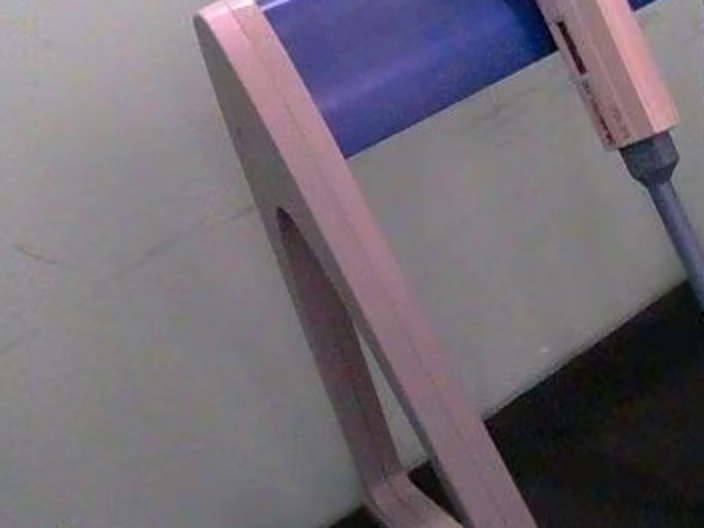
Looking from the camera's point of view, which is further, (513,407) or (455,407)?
(513,407)

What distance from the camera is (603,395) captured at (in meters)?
0.463

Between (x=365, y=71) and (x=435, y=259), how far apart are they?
19.3 cm

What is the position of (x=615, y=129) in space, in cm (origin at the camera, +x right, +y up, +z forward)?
(9.7, 5.0, 29.3)

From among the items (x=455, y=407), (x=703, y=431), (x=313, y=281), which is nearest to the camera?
(x=455, y=407)

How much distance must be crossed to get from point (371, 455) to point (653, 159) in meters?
0.210

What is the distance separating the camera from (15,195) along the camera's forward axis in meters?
0.373

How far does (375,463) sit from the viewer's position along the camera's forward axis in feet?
1.373

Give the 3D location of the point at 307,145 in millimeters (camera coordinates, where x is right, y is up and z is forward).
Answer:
(-16, 42, 276)

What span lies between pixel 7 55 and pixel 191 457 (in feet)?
0.761

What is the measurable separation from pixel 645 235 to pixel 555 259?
0.068 metres

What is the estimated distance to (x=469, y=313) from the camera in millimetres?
478

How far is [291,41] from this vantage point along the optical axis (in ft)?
0.911

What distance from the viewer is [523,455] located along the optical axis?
0.447 metres

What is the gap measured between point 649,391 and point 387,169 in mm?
190

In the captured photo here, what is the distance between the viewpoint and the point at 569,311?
0.505m

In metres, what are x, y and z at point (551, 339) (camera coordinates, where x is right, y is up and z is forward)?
(0.123, -0.046, 0.504)

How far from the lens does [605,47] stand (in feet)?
0.927

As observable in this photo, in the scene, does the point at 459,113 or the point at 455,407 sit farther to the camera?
the point at 459,113

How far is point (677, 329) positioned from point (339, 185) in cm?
29.7

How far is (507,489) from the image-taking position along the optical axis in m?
0.297

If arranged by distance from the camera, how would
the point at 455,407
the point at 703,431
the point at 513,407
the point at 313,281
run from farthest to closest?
the point at 513,407 → the point at 703,431 → the point at 313,281 → the point at 455,407
